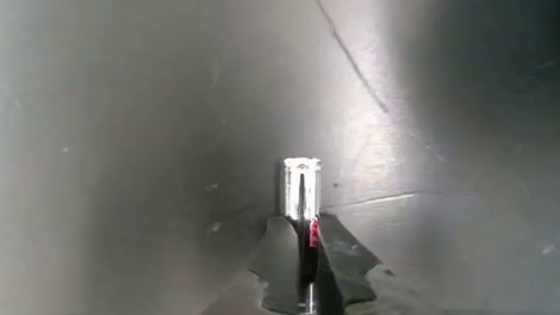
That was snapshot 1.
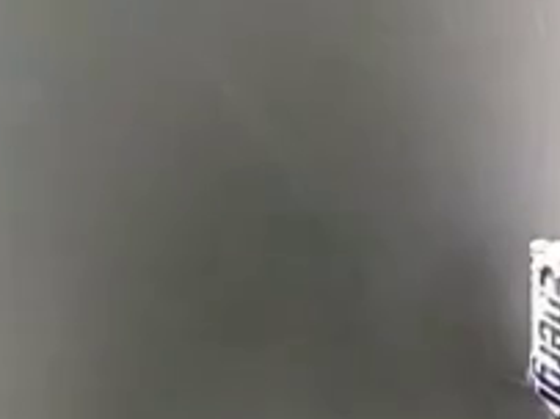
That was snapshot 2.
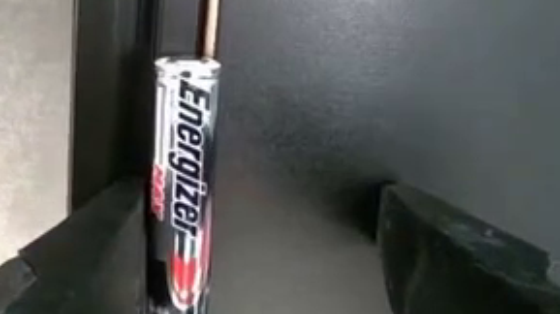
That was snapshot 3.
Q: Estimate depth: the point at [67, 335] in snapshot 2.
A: 6.0 in
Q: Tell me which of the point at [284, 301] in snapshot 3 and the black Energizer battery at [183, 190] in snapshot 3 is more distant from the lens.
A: the point at [284, 301] in snapshot 3
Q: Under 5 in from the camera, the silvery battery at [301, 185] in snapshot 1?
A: yes
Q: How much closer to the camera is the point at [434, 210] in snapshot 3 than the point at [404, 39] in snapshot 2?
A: 2.1 in
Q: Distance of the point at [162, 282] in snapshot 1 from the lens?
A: 4.5 in
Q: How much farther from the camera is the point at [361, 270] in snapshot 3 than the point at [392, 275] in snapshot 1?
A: 1.9 in
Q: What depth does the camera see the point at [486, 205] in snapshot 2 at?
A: 5.7 in
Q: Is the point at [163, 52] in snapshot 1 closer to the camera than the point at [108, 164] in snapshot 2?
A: yes
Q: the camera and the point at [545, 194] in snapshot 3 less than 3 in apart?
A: no
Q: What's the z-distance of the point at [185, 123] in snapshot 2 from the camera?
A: 6.0 in
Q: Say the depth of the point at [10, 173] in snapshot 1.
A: 4.4 in
